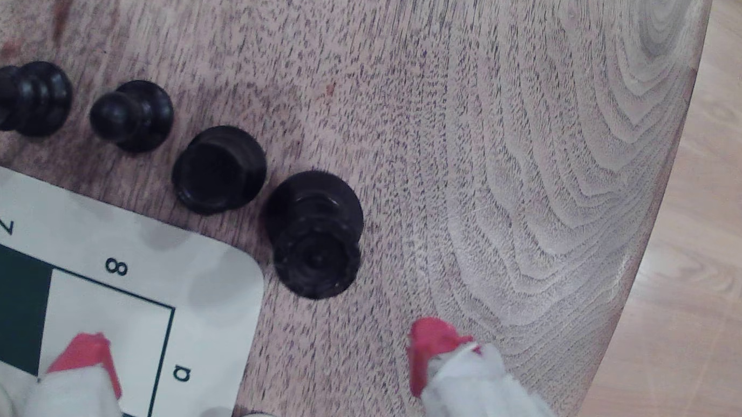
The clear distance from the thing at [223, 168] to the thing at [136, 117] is 10mm.
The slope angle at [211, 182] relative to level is 4°.
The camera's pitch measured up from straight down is 10°.
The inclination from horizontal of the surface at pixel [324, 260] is 5°.
